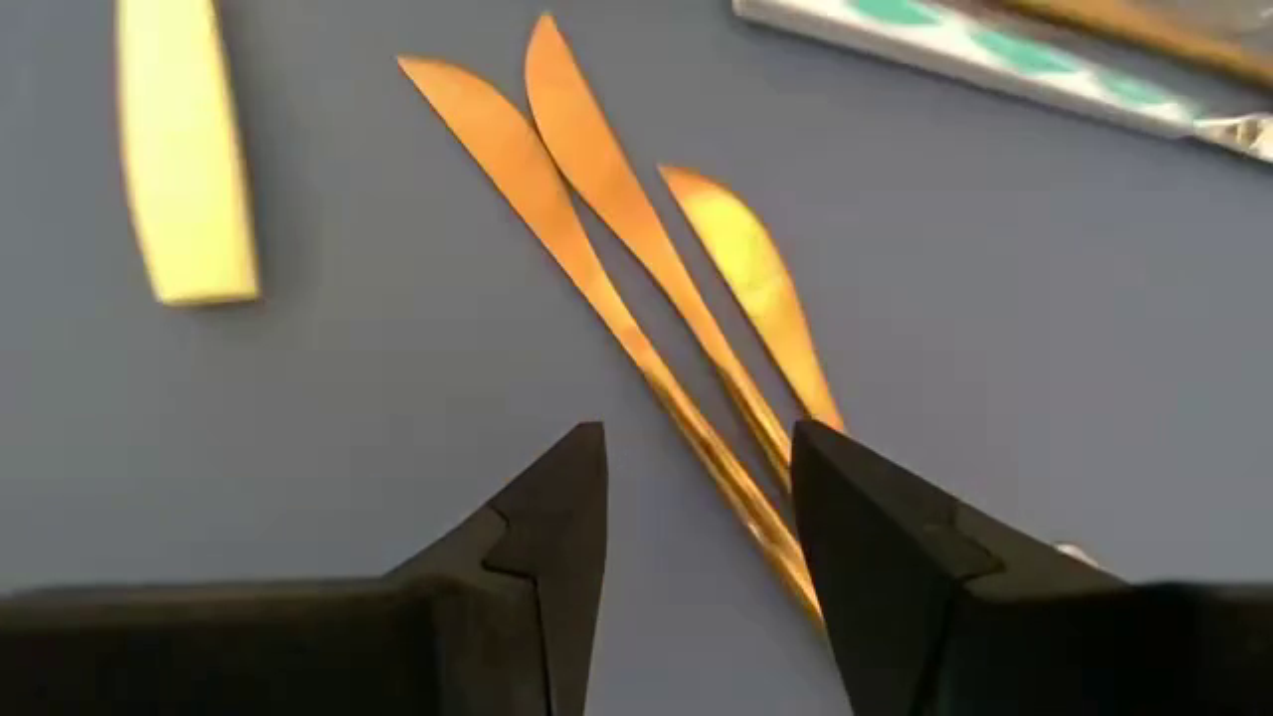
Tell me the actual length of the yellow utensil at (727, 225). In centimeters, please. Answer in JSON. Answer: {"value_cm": 6}
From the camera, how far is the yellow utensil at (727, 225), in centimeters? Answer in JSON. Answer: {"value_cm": 15}
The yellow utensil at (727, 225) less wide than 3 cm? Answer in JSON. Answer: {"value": true}
